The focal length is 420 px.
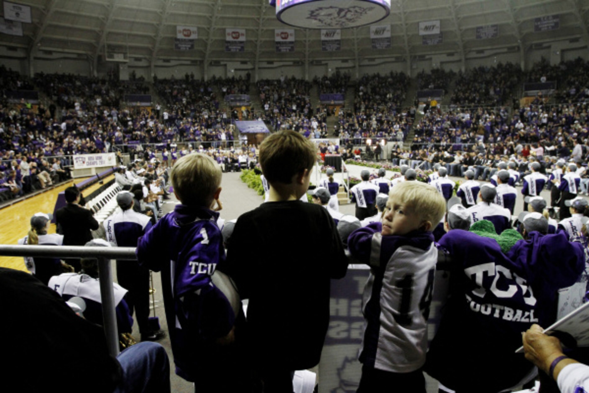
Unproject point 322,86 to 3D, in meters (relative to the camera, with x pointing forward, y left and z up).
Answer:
(47.03, -3.20, 12.44)

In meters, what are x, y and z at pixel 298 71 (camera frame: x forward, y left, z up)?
(48.75, -0.47, 14.66)

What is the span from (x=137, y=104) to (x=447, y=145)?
95.4ft

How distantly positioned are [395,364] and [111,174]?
25.4 metres

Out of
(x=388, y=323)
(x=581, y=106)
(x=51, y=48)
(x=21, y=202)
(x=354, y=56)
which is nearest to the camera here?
(x=388, y=323)

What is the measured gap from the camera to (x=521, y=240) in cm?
231

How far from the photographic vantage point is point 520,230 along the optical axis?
771 cm

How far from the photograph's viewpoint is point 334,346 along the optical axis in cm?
240

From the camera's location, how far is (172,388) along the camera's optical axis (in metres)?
3.69

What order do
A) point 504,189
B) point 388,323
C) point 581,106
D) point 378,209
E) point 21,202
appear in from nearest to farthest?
point 388,323 → point 378,209 → point 504,189 → point 21,202 → point 581,106

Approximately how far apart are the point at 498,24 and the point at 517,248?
43210 mm

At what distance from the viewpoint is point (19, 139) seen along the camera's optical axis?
961 inches

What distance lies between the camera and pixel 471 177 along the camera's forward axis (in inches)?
444

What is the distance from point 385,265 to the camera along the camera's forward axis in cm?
206

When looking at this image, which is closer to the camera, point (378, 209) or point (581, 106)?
point (378, 209)

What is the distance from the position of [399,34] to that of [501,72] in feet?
34.8

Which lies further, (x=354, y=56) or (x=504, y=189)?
(x=354, y=56)

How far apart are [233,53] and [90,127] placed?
18.8 m

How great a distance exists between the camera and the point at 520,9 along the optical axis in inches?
1422

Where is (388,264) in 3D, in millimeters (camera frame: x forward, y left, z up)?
(2049, -464, -336)

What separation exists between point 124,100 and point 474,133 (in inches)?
1264

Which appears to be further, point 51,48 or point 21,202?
point 51,48

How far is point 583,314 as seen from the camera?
155 cm
